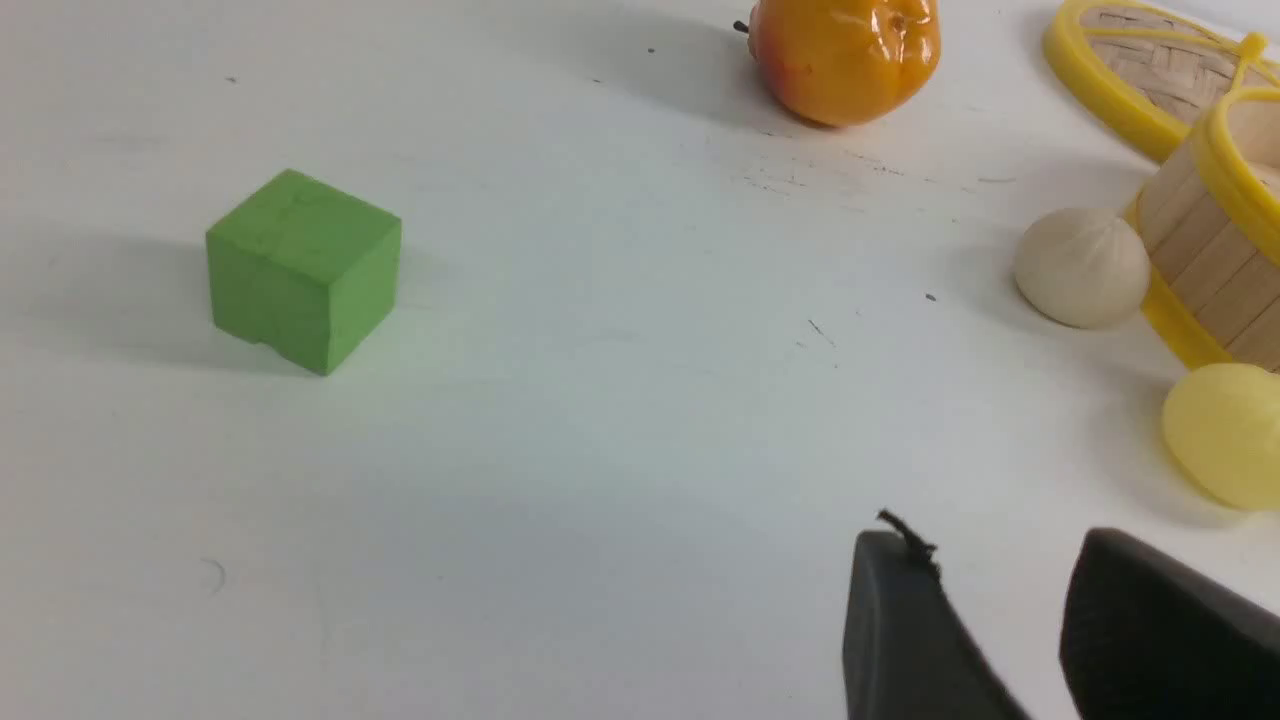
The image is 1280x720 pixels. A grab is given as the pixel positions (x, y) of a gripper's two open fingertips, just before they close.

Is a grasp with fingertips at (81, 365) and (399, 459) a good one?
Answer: No

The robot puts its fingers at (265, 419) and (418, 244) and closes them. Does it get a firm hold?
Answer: Yes

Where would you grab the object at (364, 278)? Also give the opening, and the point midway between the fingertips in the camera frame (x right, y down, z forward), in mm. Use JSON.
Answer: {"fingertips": [[160, 261], [425, 371]], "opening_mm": 78, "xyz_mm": [-96, -15, 246]}

